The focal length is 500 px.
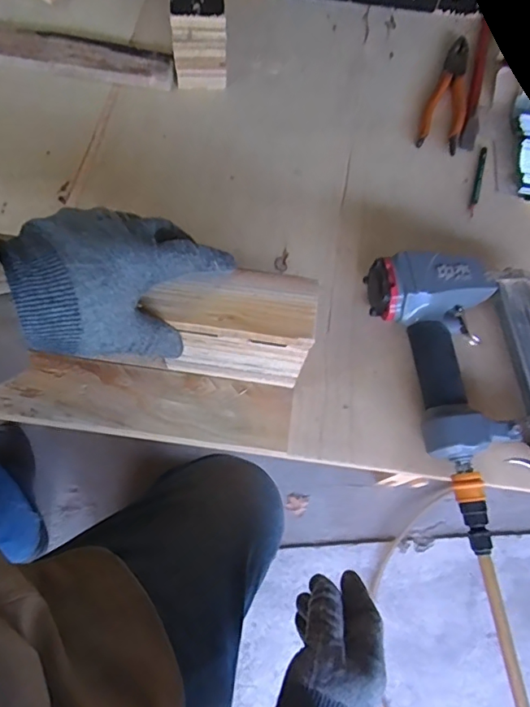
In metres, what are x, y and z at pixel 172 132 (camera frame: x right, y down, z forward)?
(-0.106, -0.256, 0.573)

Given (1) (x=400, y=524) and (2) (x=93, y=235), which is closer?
(2) (x=93, y=235)

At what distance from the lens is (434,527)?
1011 millimetres

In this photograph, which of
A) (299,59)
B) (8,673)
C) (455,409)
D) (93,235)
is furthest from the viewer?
(299,59)

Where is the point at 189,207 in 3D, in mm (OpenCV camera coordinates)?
(-83, -161, 548)

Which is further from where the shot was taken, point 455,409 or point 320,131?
point 320,131

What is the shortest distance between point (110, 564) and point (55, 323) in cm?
27.9

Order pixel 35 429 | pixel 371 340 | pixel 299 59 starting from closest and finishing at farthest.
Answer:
pixel 371 340 → pixel 299 59 → pixel 35 429

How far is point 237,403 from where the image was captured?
452 mm

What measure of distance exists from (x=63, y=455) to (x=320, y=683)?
0.76m

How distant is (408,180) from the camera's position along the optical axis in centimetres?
57.7

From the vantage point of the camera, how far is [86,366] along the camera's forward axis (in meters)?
0.45

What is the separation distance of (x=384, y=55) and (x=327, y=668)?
69.6 cm

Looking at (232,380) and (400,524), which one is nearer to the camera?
(232,380)

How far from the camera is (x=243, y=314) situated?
373 mm

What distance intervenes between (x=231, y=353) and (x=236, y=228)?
190mm

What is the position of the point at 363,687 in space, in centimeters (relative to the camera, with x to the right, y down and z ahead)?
(7.5, 25.3, 37.6)

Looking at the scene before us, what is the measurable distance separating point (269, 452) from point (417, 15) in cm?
63.5

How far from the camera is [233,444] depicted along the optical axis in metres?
0.44

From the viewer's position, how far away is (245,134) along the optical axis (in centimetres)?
58.3

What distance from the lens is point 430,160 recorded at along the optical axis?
0.59 meters

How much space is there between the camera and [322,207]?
555 mm

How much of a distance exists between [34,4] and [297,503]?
922mm
